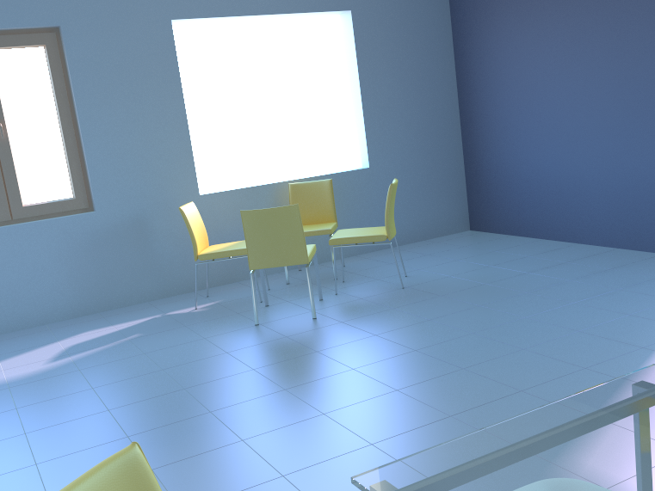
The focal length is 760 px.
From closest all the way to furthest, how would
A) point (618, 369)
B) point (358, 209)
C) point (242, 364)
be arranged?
point (618, 369), point (242, 364), point (358, 209)

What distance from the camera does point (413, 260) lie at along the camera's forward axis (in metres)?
5.90

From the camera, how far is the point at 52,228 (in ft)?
17.5

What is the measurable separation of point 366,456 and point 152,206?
3.44 metres

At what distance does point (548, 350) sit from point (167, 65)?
350 cm

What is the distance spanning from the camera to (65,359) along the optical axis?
440 cm

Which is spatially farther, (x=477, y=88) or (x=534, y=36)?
(x=477, y=88)

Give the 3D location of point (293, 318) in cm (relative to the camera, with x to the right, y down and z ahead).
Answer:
(-21, 45, 465)

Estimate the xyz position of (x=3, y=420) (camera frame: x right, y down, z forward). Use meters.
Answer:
(-1.48, 0.80, 3.52)

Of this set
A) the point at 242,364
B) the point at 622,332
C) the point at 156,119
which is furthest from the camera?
the point at 156,119

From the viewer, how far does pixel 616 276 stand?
15.2ft

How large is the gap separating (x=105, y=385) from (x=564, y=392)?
7.28 feet

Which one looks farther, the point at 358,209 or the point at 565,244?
the point at 358,209

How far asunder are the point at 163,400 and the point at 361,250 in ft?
10.4

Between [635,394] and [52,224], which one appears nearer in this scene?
[635,394]

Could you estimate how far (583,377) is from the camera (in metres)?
3.10

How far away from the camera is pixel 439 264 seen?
5648 mm

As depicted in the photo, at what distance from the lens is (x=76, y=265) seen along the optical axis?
17.8ft

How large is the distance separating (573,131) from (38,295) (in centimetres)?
399

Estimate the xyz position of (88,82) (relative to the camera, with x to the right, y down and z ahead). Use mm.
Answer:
(-1638, -1119, 5343)

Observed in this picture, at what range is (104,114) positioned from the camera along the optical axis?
541 centimetres

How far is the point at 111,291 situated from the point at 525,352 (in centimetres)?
321

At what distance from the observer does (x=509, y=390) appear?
120 inches
